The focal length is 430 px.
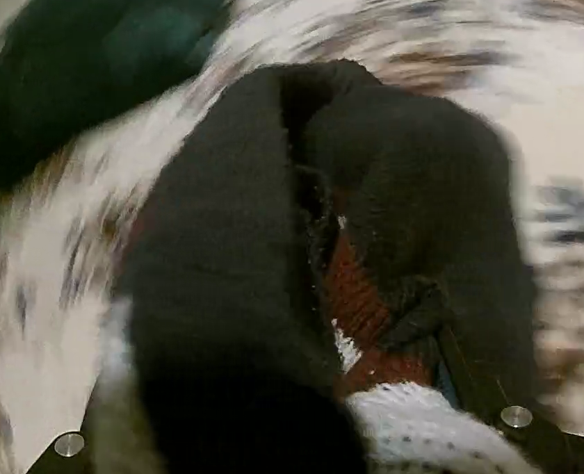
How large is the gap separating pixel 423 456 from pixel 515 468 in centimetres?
1.5

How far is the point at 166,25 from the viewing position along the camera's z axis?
0.71 meters

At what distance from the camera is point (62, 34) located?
2.513 feet

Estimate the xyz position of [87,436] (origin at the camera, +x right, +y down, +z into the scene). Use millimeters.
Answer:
(-41, 38, 70)

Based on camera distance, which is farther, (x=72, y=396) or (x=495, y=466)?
(x=72, y=396)

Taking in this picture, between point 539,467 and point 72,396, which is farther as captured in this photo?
point 72,396

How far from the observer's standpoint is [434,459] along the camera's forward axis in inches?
2.33

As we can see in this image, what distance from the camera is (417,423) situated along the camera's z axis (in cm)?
6.6

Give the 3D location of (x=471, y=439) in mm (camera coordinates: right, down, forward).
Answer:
(28, 33, 60)

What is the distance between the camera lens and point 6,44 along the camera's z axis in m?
0.78

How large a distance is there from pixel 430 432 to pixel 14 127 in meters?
1.02

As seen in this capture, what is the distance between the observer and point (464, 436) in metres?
0.06

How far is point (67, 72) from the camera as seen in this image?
30.21 inches

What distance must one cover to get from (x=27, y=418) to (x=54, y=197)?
0.36 m

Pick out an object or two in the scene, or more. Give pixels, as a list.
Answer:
- knitted garment [285, 308]

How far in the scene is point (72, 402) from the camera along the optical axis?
10.89 inches

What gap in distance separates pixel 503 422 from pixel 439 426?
0.01 meters
